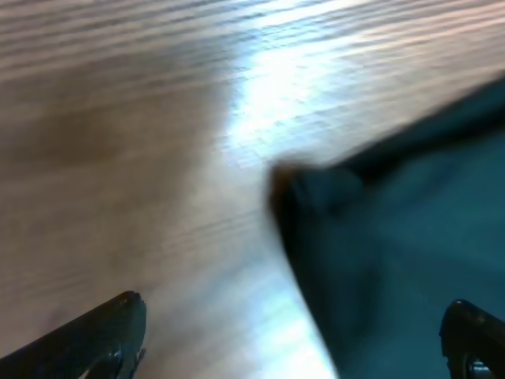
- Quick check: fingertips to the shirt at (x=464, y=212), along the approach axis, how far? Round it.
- 0.08 m.
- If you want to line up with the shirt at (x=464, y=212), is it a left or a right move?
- Right.
